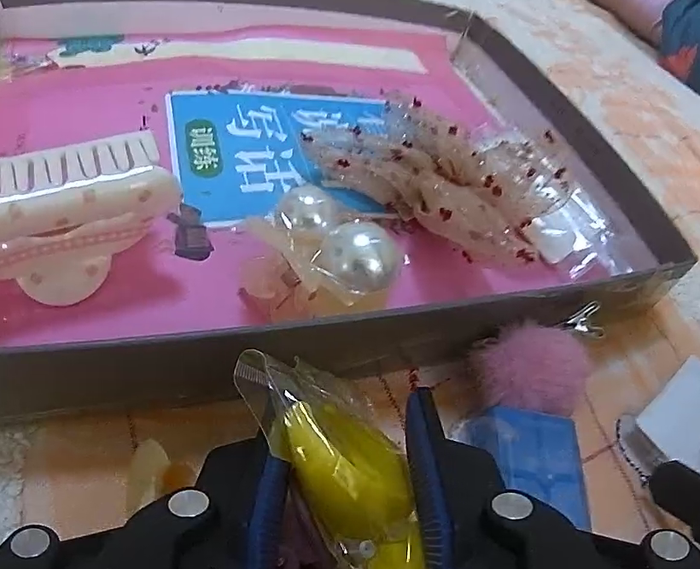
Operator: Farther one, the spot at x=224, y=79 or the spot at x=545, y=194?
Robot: The spot at x=224, y=79
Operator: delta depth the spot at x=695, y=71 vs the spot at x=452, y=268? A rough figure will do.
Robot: 37 cm
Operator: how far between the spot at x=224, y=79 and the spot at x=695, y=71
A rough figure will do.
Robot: 66 cm
